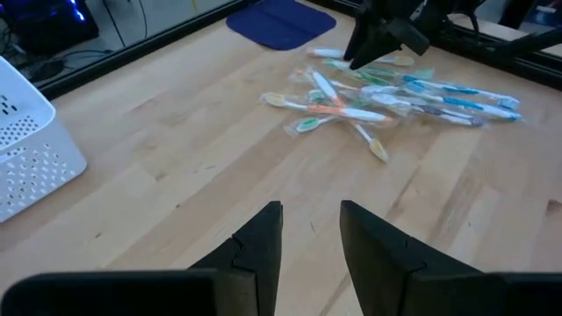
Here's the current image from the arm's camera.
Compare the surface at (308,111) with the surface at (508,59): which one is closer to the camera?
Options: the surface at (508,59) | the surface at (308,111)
the surface at (308,111)
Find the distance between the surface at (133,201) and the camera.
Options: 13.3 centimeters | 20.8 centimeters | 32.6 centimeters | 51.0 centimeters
32.6 centimeters
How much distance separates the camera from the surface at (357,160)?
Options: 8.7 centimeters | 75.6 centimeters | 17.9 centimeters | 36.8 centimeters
36.8 centimeters
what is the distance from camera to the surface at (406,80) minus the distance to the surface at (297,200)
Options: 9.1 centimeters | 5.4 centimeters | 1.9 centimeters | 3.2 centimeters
9.1 centimeters
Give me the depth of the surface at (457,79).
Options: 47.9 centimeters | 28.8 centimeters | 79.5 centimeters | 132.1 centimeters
47.9 centimeters
